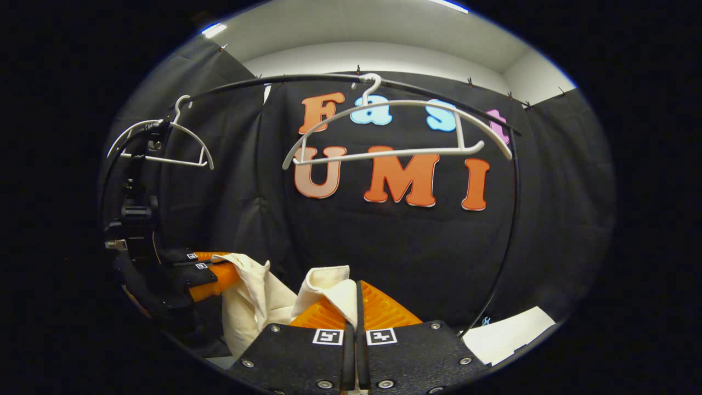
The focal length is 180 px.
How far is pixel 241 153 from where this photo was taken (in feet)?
2.801

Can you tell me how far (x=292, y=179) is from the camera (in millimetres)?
998

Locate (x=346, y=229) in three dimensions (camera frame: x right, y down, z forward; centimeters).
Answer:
(-2.6, 16.2, 90.7)

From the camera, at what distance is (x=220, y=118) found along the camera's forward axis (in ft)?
2.349

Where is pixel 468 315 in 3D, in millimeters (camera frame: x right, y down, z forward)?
(725, 802, 676)

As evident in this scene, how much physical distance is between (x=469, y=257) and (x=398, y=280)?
0.415 meters

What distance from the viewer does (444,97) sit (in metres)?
0.283

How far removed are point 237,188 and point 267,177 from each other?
0.207 metres

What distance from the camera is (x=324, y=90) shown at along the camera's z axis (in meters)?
0.936

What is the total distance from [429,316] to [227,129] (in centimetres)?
173.4

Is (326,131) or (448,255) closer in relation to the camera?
(448,255)

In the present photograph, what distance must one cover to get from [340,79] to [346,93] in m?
0.832

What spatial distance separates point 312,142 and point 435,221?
0.855 meters

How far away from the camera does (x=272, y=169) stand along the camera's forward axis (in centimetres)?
97.7

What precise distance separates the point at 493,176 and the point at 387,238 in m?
0.751

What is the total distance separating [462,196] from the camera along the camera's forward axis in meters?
0.793

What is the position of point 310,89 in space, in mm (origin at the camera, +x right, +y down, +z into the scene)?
(-284, -877, 948)

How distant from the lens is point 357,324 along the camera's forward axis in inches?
3.04

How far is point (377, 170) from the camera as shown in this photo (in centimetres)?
89.9
